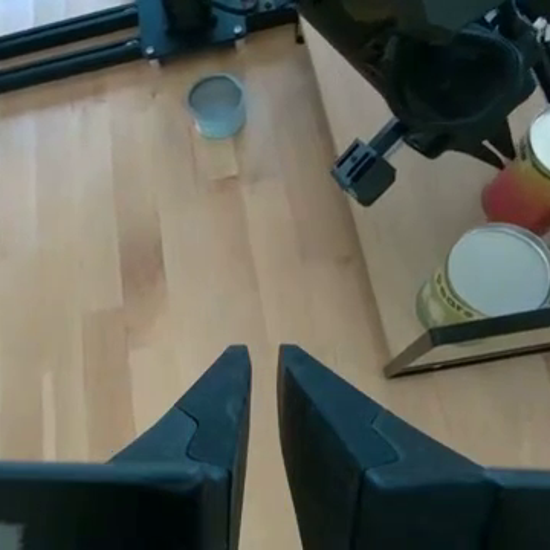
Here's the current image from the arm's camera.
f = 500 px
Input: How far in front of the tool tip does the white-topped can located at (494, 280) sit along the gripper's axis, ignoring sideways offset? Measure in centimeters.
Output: The white-topped can located at (494, 280) is 21.1 centimeters ahead.
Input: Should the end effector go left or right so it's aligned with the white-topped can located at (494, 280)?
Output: For the white-topped can located at (494, 280), it's right.
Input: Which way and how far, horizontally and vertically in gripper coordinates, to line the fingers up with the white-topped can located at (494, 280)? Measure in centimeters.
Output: In the gripper's own frame, pointing the fingers straight at the white-topped can located at (494, 280) calls for a shift of 17.5 centimeters to the right and 5.6 centimeters down.
